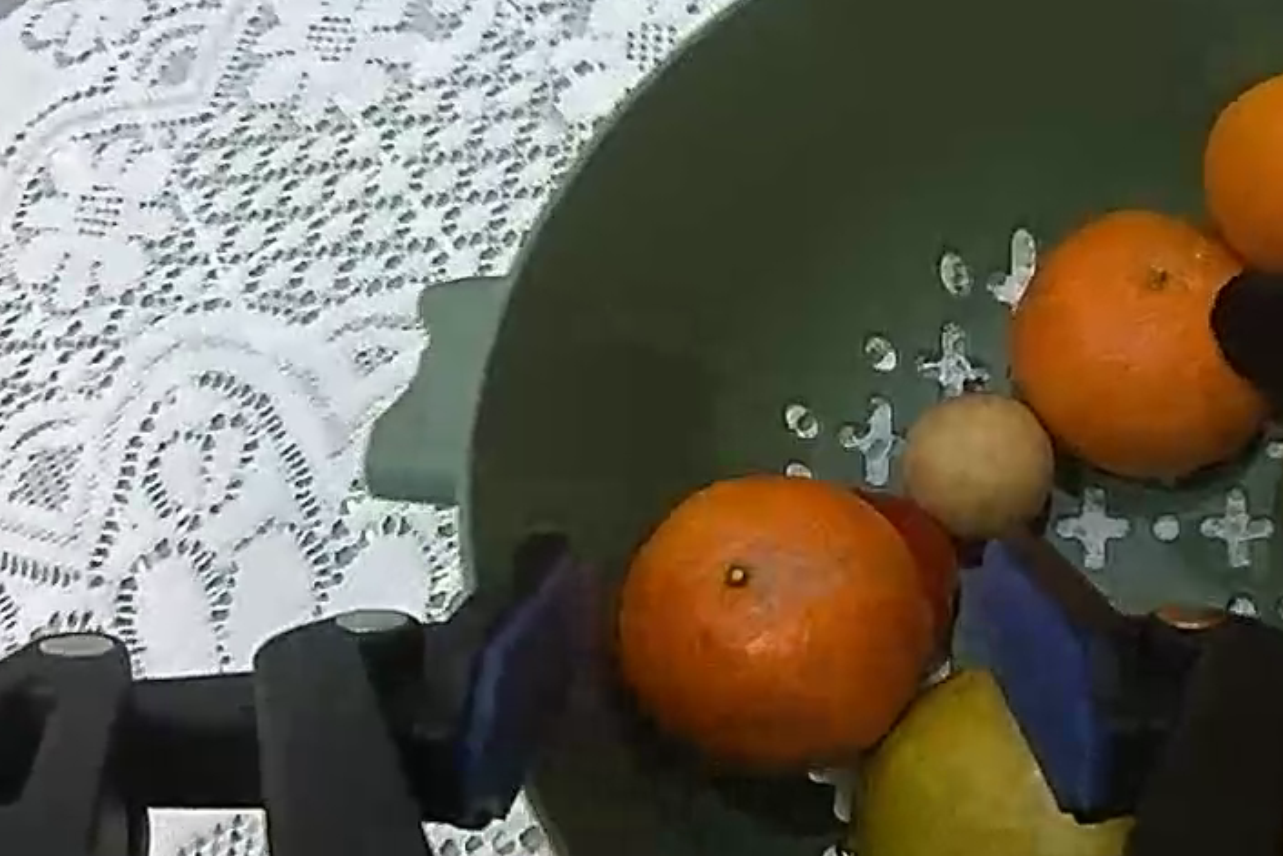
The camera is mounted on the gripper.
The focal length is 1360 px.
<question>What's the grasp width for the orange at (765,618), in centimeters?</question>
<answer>roughly 4.4 cm</answer>
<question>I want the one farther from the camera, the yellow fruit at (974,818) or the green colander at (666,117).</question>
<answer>the green colander</answer>
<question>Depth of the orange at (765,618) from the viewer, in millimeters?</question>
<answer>roughly 172 mm</answer>
